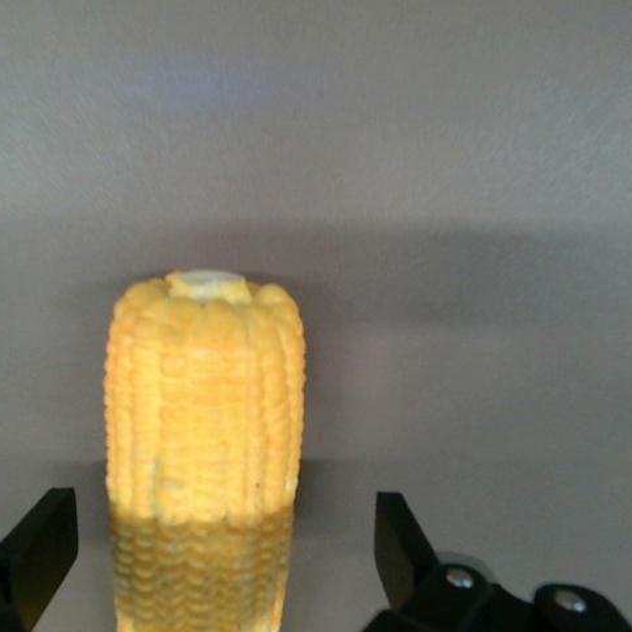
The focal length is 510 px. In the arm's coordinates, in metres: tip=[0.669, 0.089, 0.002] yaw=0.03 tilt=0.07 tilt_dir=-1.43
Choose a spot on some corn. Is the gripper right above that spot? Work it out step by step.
Corn: pixel (206, 345)
Where the gripper would land: (230, 503)
Offset right in the picture: about -0.002 m
Offset up in the picture: about 0.061 m
Picture right, in the arm's axes = (cos(yaw), sin(yaw)) = (cos(0.03), sin(0.03)) = (1.000, 0.030)
Picture up, in the arm's axes = (-sin(yaw), cos(yaw)) = (-0.030, 1.000)
Move = offset right * picture right + offset up * picture up = -0.002 * (1.000, 0.030) + 0.061 * (-0.030, 1.000) = (-0.004, 0.061) m
Goal = tip + move = (0.669, 0.089) + (-0.004, 0.061) = (0.665, 0.150) m
Length of the move = sqrt((-0.004)^2 + 0.061^2) = 0.061 m
Lined up (within 0.02 m)? 0.061 >= 0.02, so no
